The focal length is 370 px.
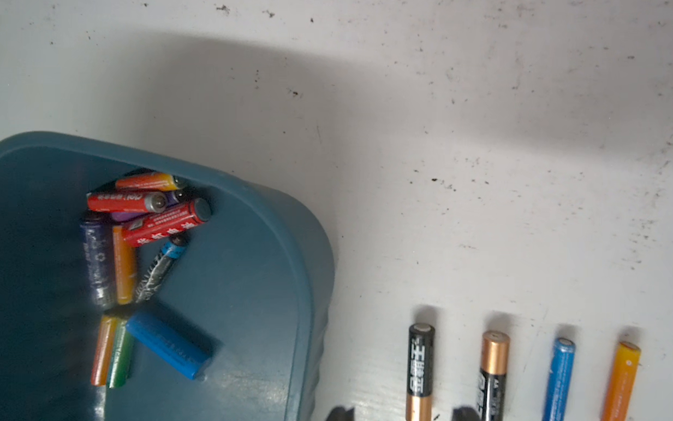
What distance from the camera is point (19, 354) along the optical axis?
8.89 inches

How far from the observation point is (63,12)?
23.9 centimetres

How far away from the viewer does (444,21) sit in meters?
0.177

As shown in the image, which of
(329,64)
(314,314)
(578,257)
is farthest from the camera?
(329,64)

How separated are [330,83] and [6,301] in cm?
19.7

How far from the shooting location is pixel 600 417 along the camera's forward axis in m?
0.168

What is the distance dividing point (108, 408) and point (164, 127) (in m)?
0.169

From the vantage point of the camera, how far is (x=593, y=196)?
0.532ft

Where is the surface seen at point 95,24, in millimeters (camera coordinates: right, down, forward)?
(-133, -97, 234)

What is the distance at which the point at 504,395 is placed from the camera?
17.5 centimetres

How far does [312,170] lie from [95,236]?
0.126 meters

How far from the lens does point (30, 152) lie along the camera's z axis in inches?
7.25

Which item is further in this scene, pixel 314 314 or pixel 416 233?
pixel 416 233

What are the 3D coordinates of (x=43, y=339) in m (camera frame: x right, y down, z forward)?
(-0.162, 0.068, 0.235)

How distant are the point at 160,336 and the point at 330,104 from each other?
0.509 feet

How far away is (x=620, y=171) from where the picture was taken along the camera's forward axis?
158 mm

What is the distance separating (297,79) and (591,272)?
0.579 feet

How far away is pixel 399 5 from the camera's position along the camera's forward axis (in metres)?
0.183

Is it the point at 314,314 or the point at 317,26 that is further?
the point at 317,26

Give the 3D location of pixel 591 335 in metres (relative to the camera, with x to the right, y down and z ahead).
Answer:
(0.129, 0.059, 0.167)

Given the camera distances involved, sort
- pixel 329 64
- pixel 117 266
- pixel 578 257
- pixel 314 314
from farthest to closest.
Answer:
pixel 117 266, pixel 329 64, pixel 578 257, pixel 314 314

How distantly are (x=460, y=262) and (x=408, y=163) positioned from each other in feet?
0.179
